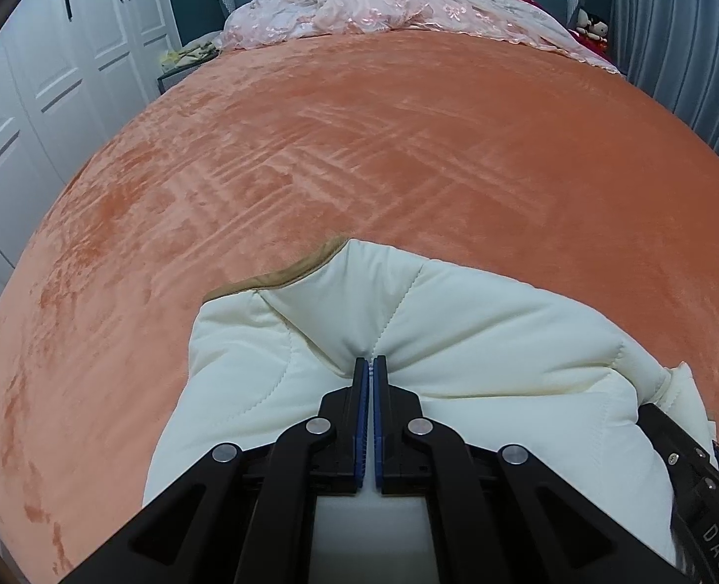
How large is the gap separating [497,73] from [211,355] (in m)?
0.623

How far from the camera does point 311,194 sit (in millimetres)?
224

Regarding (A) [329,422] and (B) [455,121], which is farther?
(B) [455,121]

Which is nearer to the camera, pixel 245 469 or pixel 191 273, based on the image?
pixel 245 469

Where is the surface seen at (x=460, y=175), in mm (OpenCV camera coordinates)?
(82, -96, 226)

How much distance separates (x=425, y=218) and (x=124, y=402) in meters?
0.232

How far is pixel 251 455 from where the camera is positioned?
72 mm

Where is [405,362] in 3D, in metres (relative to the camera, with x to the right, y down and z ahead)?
(0.020, 0.031, 0.131)

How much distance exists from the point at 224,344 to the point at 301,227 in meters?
0.098

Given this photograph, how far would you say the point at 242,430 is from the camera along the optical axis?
113 mm

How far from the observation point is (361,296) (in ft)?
0.465

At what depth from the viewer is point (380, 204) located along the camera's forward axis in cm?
21.0

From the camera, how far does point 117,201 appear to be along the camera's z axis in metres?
0.267

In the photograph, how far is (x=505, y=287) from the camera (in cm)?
13.3

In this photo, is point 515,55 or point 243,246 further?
point 515,55

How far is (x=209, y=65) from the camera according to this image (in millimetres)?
738

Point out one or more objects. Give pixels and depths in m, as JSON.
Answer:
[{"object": "bed", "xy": [374, 156], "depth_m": 0.248}]

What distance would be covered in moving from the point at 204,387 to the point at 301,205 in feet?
0.474
